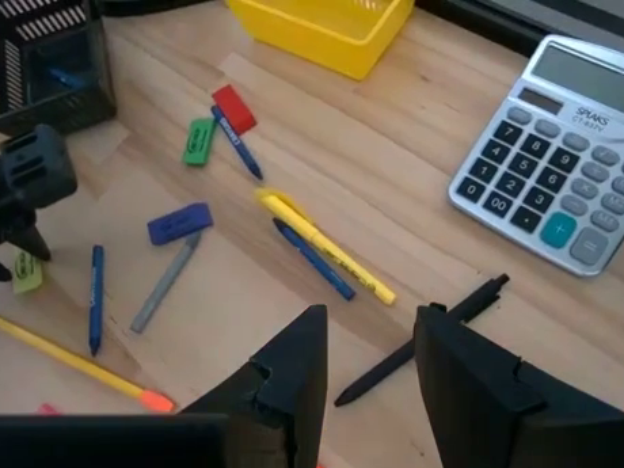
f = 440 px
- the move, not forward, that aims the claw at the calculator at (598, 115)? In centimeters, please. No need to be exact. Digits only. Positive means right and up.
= (18, 3)
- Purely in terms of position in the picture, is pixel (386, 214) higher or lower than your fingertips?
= higher
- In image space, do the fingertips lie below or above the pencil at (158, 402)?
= above
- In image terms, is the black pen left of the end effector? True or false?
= false
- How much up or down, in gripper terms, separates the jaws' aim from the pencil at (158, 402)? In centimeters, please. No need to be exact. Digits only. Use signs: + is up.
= -15
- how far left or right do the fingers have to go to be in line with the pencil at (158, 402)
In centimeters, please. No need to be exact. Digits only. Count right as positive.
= -13
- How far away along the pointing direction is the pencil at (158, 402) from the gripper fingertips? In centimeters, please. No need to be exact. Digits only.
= 15
